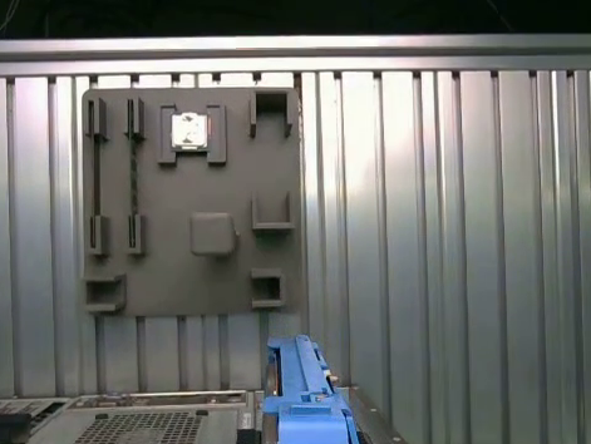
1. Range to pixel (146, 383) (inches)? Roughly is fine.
Roughly 18 inches.
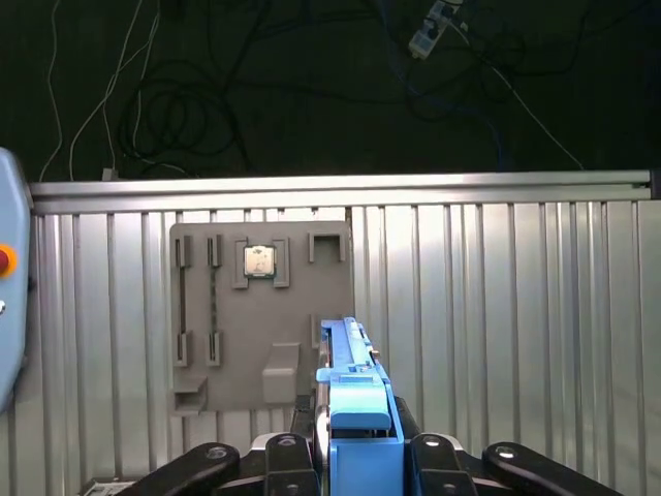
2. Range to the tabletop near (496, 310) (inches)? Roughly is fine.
Roughly 19 inches.
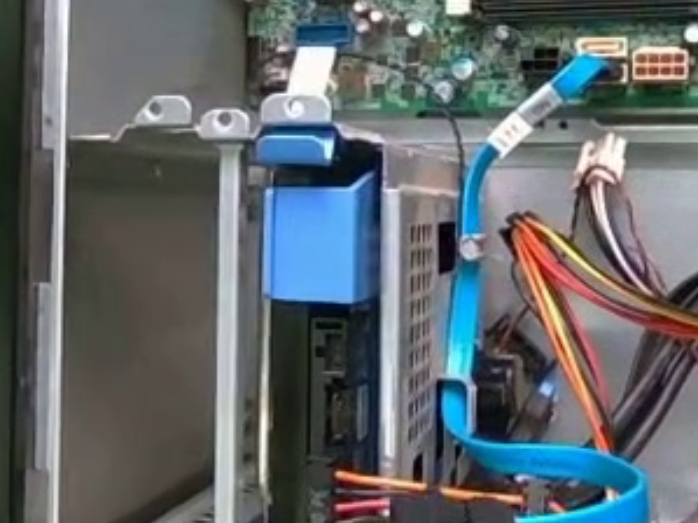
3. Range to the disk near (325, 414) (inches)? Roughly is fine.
Roughly 9 inches.
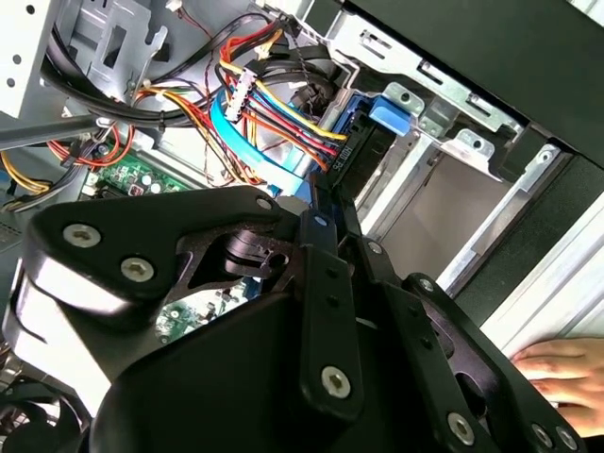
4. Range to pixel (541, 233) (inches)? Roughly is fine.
Roughly 6 inches.
